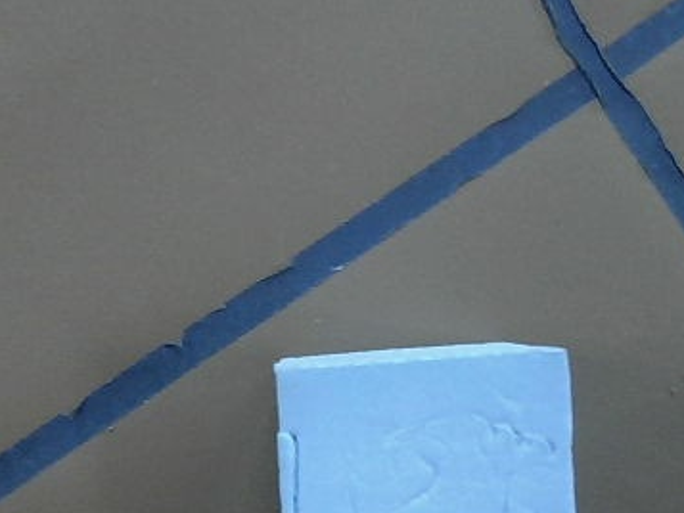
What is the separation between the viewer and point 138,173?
0.229m

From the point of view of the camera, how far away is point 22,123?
22.8 centimetres

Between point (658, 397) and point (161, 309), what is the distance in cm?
13.0

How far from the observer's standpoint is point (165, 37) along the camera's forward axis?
0.231 m

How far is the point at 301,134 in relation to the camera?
9.10 inches

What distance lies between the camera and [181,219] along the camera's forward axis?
0.229m

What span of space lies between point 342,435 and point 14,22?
0.138m

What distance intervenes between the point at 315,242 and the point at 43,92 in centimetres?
7.9

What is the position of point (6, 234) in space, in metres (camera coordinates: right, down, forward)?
(-0.084, -0.005, 0.227)

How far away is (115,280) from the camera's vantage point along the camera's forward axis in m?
0.227

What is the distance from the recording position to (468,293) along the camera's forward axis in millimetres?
230

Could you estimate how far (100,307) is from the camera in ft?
0.743

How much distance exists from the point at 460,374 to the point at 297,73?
98 millimetres

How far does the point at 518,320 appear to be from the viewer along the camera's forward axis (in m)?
0.230

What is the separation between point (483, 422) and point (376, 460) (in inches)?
0.88

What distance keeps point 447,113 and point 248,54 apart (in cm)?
5.4

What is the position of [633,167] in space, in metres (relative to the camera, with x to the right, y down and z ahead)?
(0.077, -0.023, 0.234)

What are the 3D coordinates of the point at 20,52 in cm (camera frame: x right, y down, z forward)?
(-8.2, -5.2, 23.0)
